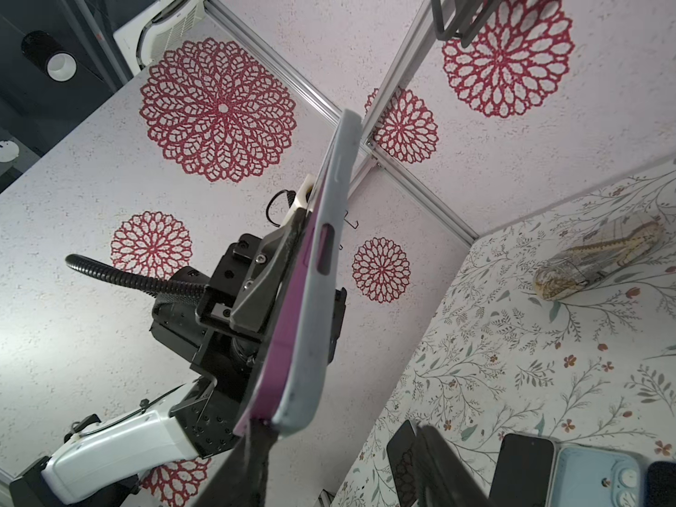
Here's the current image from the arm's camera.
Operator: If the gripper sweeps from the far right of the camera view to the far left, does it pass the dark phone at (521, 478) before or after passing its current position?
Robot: before
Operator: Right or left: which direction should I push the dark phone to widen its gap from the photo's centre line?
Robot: right
